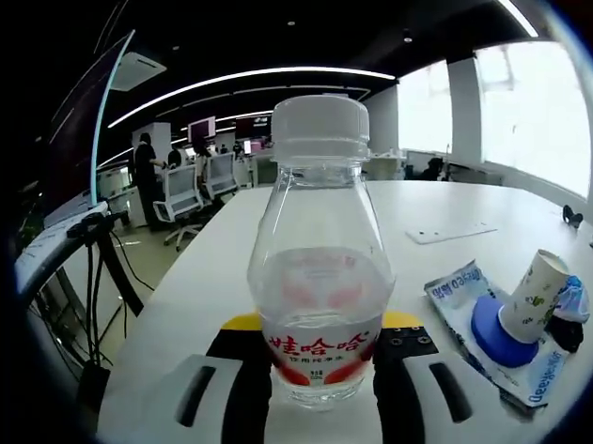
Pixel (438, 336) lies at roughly 0.13 m from the camera.
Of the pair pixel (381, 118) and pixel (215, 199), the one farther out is pixel (381, 118).
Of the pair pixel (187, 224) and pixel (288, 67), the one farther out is pixel (288, 67).
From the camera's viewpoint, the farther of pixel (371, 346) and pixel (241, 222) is pixel (241, 222).
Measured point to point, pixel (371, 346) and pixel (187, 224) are 2.87 m apart.
